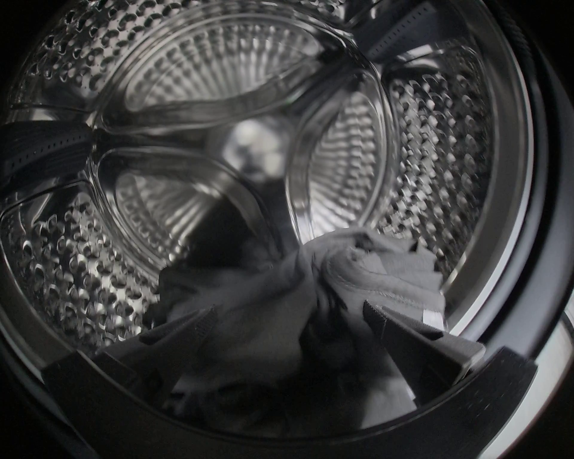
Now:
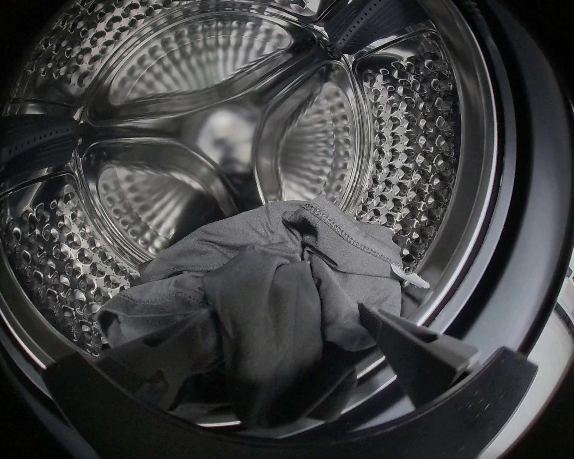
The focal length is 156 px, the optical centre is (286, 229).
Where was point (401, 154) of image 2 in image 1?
[428, 170]
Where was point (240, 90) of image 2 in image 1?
[267, 101]
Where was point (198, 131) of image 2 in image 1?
[222, 141]
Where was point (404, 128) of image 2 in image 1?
[433, 144]
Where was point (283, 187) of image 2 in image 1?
[311, 199]
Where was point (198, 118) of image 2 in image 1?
[222, 129]
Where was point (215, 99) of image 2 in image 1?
[240, 109]
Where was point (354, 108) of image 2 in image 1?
[381, 120]
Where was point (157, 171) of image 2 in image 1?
[178, 180]
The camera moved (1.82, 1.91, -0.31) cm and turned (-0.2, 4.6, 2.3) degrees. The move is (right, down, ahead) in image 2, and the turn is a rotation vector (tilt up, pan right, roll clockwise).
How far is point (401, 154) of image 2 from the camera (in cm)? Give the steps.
Match in image 1: (428, 170)
Lens distortion: too large to triangulate
Depth ≈ 19.6 cm
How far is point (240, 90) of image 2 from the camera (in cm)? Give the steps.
Match in image 1: (267, 101)
Lens distortion: too large to triangulate
Depth ≈ 15.0 cm
